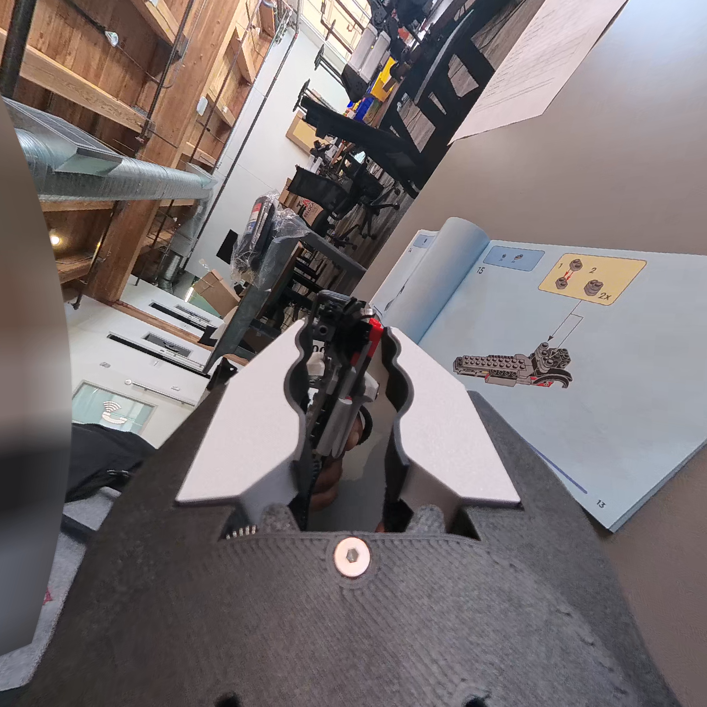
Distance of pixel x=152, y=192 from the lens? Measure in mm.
About 3901 millimeters
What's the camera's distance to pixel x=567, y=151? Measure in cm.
About 25 centimeters
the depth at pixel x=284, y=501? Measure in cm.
About 7 centimeters
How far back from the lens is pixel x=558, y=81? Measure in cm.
About 30 centimeters
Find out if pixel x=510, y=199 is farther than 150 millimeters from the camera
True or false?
True
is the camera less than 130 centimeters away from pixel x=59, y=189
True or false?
False
